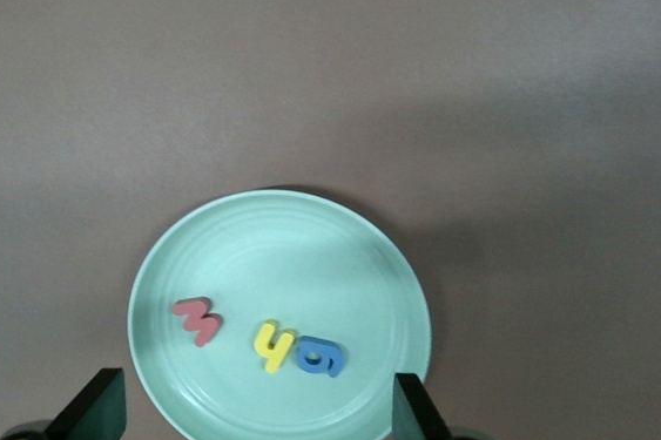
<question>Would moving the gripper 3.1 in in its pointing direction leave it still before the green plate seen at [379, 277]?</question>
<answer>Yes</answer>
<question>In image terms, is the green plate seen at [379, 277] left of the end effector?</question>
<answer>No</answer>
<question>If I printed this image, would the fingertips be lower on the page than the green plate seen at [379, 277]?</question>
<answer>Yes</answer>
